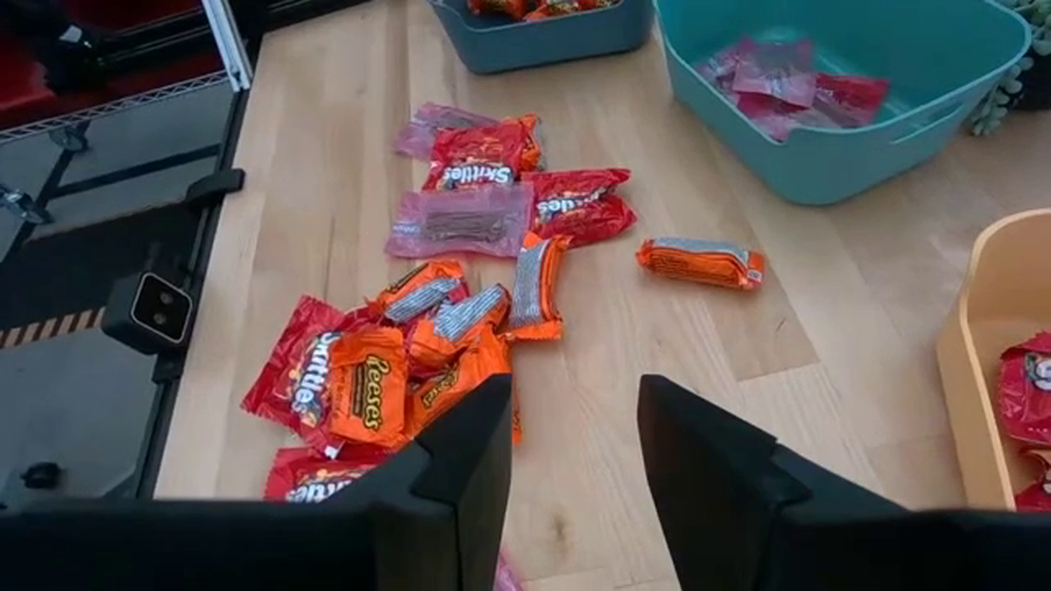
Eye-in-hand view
Operator: longest dimension the orange candy packet near (702,261)
Reply in plain English.
Robot: It's 0.076 m long.
Operator: Let me know whether the orange candy packet near (702,261) exceeds 0.01 m in width. (Y/N)
Robot: Y
Operator: Compare the orange candy packet near (702,261) with the pink packet near (468,220): which one is closer to the camera? Reply in plain English.
Robot: I'd say the orange candy packet.
